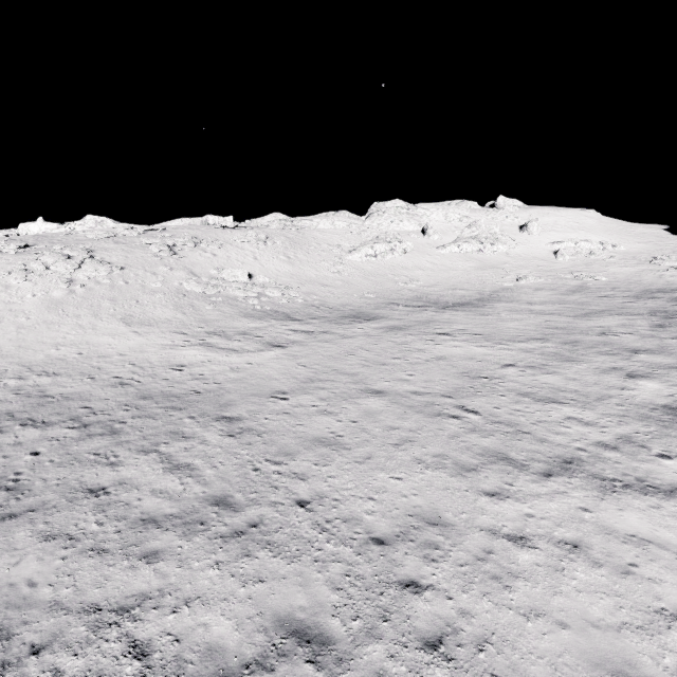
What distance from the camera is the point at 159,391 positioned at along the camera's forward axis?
15.2m

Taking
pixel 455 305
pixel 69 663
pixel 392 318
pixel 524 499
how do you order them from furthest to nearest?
pixel 455 305, pixel 392 318, pixel 524 499, pixel 69 663

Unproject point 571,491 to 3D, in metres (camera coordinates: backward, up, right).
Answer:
(-10.31, -4.66, 7.11)

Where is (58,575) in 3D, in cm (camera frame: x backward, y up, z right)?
(-712, -500, -589)

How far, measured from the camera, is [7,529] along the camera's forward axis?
8203 millimetres

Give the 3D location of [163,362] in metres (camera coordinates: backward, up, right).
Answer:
(-18.50, -1.30, -9.57)

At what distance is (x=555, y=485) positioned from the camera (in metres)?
10.5

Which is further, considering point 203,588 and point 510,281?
point 510,281

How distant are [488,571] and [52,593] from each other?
30.2ft

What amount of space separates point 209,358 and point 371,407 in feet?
33.2

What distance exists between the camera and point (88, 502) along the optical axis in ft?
29.8

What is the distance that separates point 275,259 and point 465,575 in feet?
126

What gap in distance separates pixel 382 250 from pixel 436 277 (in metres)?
9.02

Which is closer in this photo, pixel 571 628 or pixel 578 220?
pixel 571 628

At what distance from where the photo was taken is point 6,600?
6.63 m

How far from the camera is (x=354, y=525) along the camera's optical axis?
8703mm

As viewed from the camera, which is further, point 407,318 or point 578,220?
point 578,220

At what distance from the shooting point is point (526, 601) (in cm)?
720

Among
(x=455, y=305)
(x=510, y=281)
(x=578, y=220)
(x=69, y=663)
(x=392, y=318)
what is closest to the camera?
(x=69, y=663)

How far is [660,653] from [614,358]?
16995mm

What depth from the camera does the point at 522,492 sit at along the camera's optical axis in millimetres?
10172

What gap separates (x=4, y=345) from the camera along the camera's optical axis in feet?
64.7

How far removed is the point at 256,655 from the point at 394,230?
6140 cm
